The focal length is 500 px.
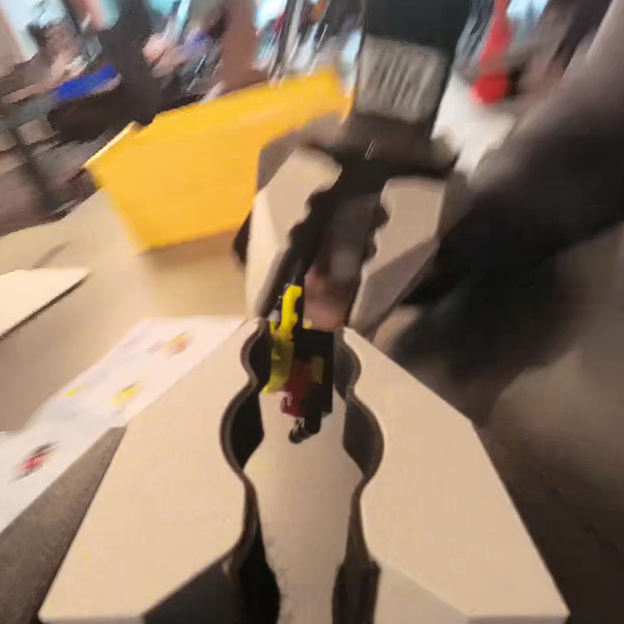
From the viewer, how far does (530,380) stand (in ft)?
0.837

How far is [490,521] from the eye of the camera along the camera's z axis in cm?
7.3

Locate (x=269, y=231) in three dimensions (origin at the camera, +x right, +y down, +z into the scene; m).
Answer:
(-0.015, -0.026, 0.183)

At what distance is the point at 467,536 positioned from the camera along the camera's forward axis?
7.1cm

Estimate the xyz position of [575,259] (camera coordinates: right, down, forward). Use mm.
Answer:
(181, -32, 355)

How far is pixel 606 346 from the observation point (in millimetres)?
266

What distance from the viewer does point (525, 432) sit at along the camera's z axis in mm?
226

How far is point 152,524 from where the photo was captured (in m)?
0.072

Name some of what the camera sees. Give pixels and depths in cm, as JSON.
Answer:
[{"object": "open instruction booklet", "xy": [99, 386], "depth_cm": 34.5}, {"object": "lego assembly", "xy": [297, 367], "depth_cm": 14.1}]

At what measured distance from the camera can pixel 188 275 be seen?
0.490 m

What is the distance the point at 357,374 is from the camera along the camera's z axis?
0.113 meters
